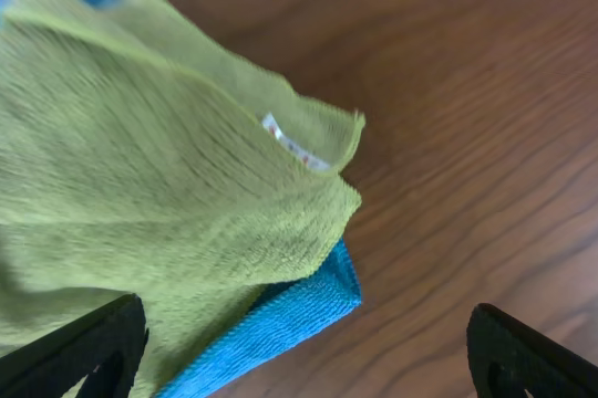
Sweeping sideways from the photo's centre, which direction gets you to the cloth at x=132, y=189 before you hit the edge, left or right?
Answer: left
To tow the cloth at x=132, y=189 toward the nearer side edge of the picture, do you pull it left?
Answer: yes
